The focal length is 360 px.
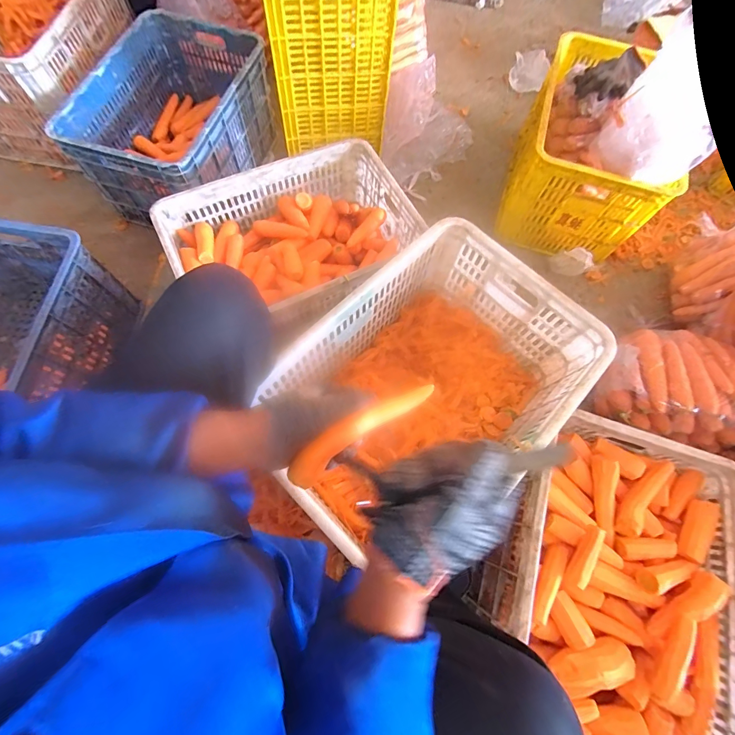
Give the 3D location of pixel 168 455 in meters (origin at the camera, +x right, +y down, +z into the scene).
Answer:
(-0.176, 0.078, 0.316)

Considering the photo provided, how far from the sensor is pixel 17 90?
0.939 meters

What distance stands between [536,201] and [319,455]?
1.002 m

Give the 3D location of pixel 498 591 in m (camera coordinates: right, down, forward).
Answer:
(0.244, 0.417, 0.662)

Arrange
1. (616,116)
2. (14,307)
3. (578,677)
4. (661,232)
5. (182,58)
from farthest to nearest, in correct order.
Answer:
(661,232) → (182,58) → (14,307) → (616,116) → (578,677)

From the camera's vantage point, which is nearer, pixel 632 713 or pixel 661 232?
pixel 632 713

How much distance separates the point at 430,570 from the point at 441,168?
4.421 feet

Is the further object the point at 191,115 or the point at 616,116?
the point at 191,115

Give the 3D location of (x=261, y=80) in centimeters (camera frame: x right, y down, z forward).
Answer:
(-32.3, -87.3, 108.2)

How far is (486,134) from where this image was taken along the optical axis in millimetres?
1359

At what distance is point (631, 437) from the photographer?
0.671m

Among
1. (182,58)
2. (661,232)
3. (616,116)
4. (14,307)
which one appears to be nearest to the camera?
(616,116)

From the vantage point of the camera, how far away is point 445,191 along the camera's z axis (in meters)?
1.244

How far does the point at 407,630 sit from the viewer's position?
266 mm

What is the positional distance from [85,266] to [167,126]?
0.689 m

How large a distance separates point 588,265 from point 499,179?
1.571 feet

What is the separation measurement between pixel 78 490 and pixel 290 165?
845 mm

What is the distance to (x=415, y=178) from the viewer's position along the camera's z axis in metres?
1.227

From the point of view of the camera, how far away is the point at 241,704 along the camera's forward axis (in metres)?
0.202

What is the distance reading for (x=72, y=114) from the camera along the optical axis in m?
0.912

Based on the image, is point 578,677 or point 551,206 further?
point 551,206

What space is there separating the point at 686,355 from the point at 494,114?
3.758 ft

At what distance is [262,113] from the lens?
1.144 metres
